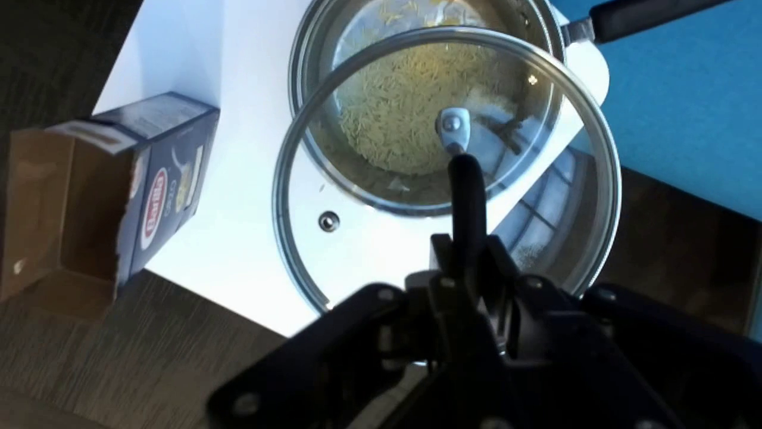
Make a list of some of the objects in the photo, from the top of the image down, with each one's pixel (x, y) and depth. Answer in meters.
1. blue mat: [682, 109], 0.570 m
2. blue pasta box: [89, 202], 0.250 m

